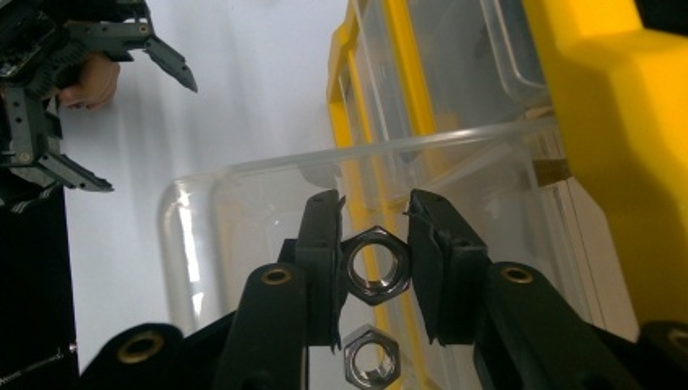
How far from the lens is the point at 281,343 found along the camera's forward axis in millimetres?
54

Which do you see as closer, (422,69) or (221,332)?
(221,332)

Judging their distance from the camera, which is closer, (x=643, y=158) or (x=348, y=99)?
(x=643, y=158)

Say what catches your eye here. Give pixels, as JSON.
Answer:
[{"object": "steel hex nut", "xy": [377, 264]}]

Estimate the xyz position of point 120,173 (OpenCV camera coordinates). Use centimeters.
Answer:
(-21.8, -2.1, 34.3)

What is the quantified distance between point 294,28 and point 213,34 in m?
0.087

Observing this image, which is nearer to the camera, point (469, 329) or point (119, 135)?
point (469, 329)

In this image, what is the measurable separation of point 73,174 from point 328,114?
0.226 m

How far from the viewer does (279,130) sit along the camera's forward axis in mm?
369

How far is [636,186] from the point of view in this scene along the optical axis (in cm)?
6.0

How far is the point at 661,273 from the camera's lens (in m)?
0.061

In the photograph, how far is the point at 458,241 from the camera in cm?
7.5

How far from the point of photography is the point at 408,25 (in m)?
0.167

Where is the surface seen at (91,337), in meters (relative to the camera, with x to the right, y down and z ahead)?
(-0.229, 0.130, 0.319)

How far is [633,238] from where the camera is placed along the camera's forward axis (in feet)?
0.209

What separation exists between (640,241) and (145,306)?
0.371 meters

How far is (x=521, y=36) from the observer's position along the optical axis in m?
0.084

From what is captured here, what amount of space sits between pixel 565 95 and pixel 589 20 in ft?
0.046
